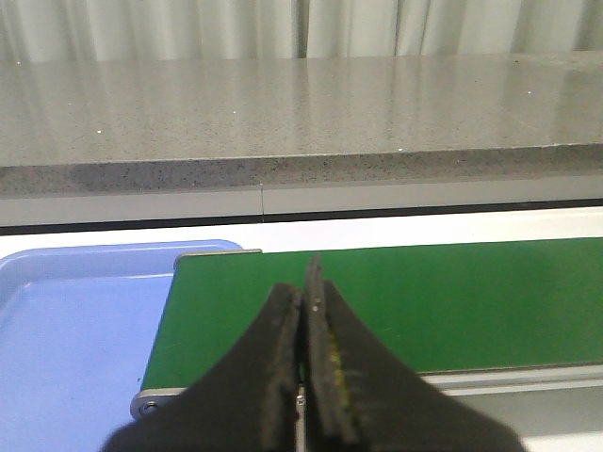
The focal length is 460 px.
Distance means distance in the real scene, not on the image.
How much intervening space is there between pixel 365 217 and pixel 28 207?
0.43 metres

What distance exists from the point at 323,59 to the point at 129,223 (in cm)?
66.6

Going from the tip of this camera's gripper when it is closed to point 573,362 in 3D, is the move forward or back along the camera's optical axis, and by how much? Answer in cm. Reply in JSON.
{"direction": "forward", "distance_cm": 19.8}

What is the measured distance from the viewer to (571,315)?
355mm

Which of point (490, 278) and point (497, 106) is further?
point (497, 106)

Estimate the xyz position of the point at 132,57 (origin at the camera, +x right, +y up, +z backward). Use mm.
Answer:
(-391, 344, -1078)

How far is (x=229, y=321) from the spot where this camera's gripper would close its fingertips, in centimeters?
24.8

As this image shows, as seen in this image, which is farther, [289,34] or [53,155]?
[289,34]

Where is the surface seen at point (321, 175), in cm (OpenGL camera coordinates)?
(2.5, 4.1, -59.6)

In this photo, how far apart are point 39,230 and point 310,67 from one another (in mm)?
646

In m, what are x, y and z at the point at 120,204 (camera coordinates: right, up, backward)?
(-0.229, 0.003, -0.587)

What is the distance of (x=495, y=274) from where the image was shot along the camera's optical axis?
0.40m

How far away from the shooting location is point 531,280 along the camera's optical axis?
39.4 cm

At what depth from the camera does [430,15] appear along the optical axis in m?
1.09

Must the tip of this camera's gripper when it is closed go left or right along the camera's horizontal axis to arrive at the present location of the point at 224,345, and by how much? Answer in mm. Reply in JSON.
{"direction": "left", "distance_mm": 55}

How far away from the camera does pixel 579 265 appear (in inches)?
16.16

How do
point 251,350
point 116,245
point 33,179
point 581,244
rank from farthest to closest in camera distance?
point 33,179 → point 116,245 → point 581,244 → point 251,350

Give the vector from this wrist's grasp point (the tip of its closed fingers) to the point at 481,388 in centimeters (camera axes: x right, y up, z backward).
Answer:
(12.2, -8.9, -20.0)

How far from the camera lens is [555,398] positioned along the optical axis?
1.131 ft

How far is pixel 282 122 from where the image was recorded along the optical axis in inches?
27.20

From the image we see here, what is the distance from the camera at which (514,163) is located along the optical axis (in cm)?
61.1

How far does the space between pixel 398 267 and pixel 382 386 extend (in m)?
0.35

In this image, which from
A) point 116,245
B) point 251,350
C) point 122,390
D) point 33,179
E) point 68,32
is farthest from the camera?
point 68,32

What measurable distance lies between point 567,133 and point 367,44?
573 millimetres

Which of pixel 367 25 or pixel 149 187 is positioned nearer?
pixel 149 187

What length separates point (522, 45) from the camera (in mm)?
1158

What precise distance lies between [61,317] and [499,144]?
1.798 ft
